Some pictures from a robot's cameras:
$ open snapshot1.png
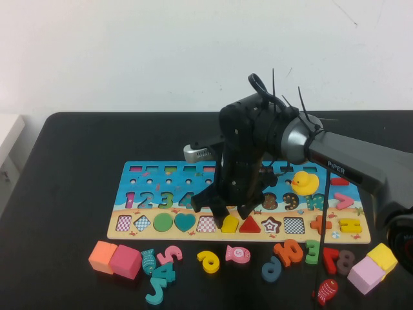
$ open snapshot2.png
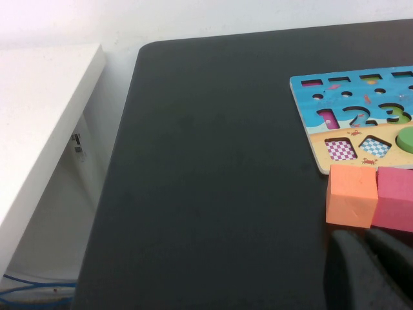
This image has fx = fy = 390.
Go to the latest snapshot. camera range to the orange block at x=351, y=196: 30.1 cm
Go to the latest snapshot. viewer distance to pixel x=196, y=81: 53.4 cm
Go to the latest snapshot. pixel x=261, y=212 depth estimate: 33.9 cm
